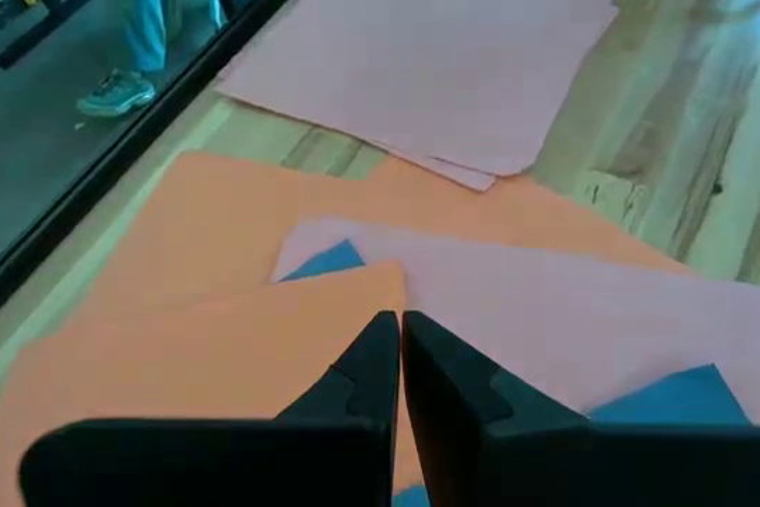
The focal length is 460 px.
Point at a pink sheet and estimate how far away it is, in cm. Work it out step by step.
Location: (432, 76)
Endpoints: (218, 88), (567, 88)
Span in pixels = 567 - 218 = 349 px
True span: about 32.6 cm
Distance from the camera = focal length * true span / span in pixels = 460 * 32.6 / 349 = 43.0 cm
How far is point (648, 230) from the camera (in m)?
0.29
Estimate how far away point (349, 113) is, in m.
0.41
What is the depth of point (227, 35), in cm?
48.0
